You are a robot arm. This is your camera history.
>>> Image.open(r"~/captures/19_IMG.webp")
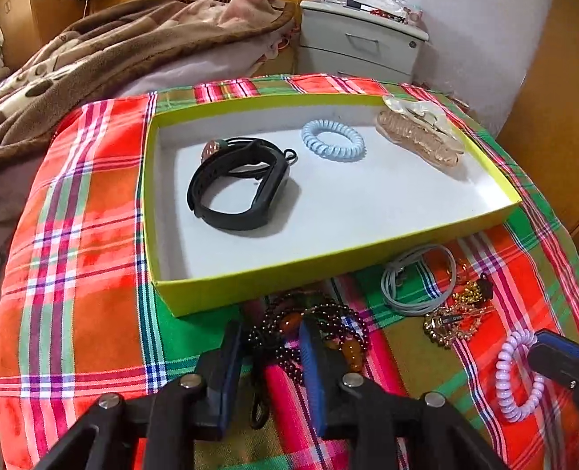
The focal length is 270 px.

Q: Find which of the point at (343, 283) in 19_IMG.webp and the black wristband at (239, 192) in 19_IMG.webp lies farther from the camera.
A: black wristband at (239, 192) in 19_IMG.webp
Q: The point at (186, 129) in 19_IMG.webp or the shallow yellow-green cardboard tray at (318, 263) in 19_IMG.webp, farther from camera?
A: point at (186, 129) in 19_IMG.webp
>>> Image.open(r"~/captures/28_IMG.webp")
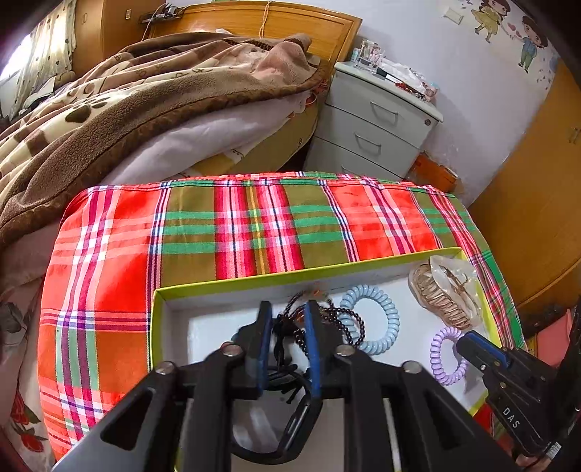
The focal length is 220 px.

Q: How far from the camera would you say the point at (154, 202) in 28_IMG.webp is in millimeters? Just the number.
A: 169
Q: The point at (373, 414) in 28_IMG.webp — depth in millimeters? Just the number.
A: 47
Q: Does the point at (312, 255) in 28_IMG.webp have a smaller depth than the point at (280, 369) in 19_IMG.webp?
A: nope
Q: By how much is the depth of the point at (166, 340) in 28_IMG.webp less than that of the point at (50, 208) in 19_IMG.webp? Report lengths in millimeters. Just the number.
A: 39
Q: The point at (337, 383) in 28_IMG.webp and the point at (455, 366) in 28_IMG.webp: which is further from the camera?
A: point at (455, 366) in 28_IMG.webp
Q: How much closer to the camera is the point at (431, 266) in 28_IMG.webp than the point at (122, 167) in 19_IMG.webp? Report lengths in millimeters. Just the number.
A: 27
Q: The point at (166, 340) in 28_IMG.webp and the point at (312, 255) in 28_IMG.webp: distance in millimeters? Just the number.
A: 124
